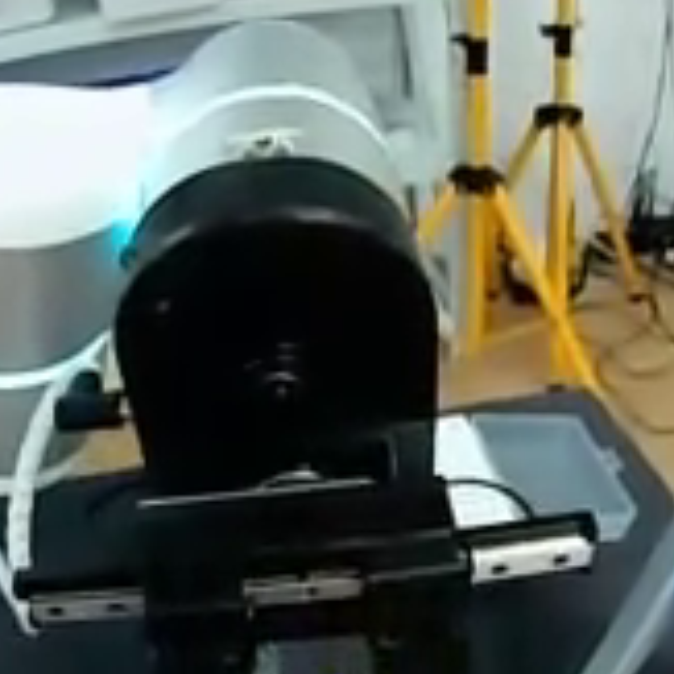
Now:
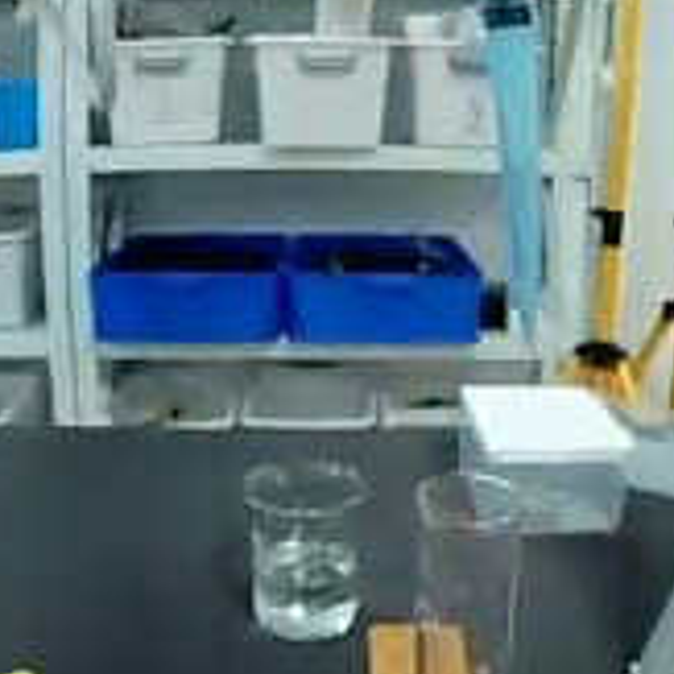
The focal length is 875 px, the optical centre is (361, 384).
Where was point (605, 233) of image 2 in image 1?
[470, 60]
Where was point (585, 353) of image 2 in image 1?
[459, 178]
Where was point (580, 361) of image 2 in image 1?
[456, 186]
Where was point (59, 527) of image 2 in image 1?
[12, 652]
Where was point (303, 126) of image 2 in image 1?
out of view
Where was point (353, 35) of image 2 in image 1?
out of view
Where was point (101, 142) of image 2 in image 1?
out of view
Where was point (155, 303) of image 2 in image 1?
hidden
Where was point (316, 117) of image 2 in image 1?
out of view
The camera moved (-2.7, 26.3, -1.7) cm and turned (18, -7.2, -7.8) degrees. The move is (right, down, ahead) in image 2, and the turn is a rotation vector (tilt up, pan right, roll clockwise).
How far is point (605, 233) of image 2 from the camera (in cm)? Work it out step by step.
Same point in image 1: (470, 60)
Lens distortion: too large to triangulate
Depth by eye ≈ 177.1 cm
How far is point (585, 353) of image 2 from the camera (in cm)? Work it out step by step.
Same point in image 1: (459, 178)
Lens distortion: small
Without the rotation = (459, 178) rotated by (-18, 7.2, 7.8) degrees = (578, 478)
Shift in y = 478 − 353 = 125 px
Pixels from centre = 478 − 384 = 94 px
Depth = (focal length × move down − pixels from centre × move ahead) / shift = (875 × 26.3 − 94 × (-1.7)) / 125 = (23012.5 − (-159.8)) / 125 = 23172.3 / 125 = 185.4 cm
